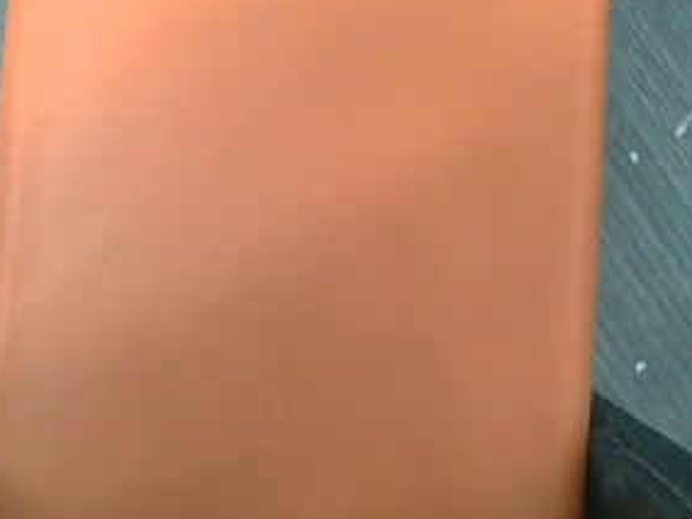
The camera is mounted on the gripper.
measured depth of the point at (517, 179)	12.1 centimetres
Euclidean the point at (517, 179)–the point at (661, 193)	17.6 centimetres
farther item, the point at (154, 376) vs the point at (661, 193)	the point at (661, 193)
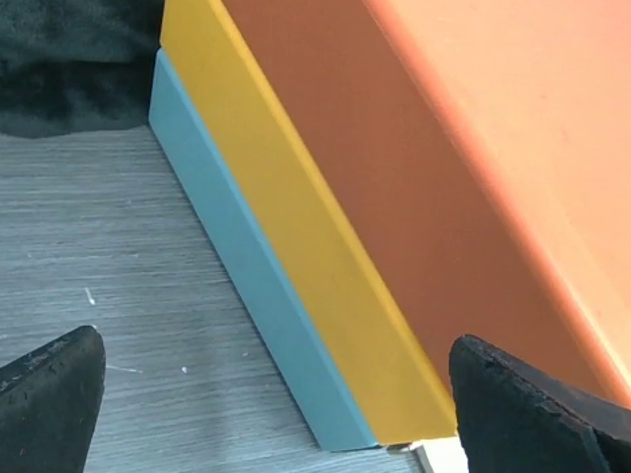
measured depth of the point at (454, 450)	33.5 centimetres
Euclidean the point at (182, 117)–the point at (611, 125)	21.1 centimetres
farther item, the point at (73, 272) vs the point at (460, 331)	the point at (73, 272)
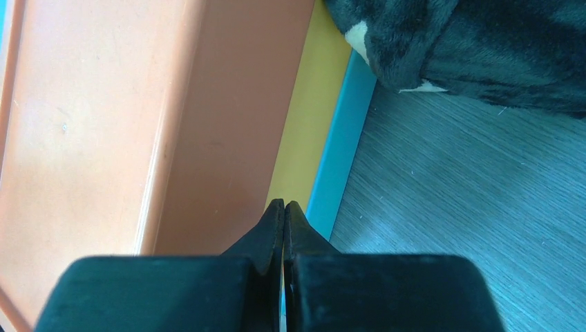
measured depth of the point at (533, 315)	22.1 centimetres
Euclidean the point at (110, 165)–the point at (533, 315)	29.6 centimetres
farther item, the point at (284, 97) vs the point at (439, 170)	the point at (439, 170)
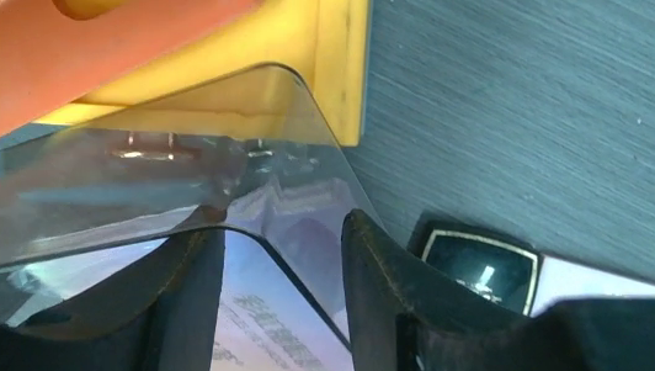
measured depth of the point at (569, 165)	31.1 centimetres
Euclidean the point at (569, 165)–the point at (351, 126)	18.7 centimetres
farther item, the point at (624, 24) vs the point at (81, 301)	the point at (624, 24)
